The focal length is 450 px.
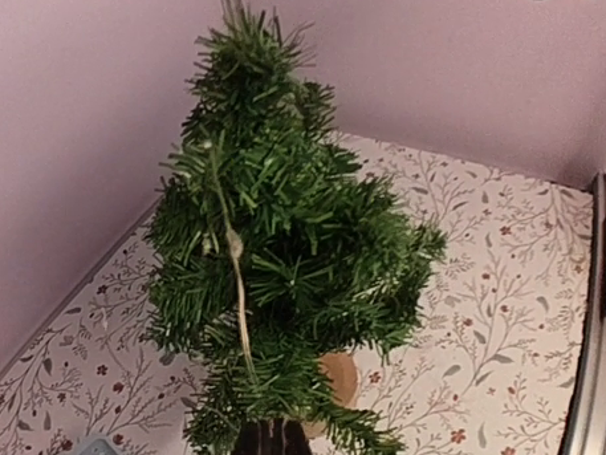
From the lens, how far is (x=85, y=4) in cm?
54.8

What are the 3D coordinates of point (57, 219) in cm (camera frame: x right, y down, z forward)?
(-37.2, -1.0, 61.8)

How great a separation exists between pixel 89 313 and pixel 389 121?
64.8cm

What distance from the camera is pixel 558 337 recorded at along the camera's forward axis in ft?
1.69

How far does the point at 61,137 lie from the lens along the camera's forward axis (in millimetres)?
586

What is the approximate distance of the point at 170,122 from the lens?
2.586 feet

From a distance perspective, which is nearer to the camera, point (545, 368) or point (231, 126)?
point (231, 126)

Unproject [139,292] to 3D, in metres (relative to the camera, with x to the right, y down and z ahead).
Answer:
(-0.243, 0.099, 0.644)

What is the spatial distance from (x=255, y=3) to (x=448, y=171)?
1.607 ft

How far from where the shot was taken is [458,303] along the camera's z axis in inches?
22.60

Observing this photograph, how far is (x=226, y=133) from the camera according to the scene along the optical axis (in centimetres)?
21.5

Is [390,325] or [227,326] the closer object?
[227,326]

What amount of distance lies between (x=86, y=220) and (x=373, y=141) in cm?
53.1

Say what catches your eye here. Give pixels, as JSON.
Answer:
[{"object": "string", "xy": [235, 248]}]

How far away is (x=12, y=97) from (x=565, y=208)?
845 mm

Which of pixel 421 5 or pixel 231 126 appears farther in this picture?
pixel 421 5

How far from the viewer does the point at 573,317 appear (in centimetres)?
53.0

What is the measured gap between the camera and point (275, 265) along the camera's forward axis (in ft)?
0.80
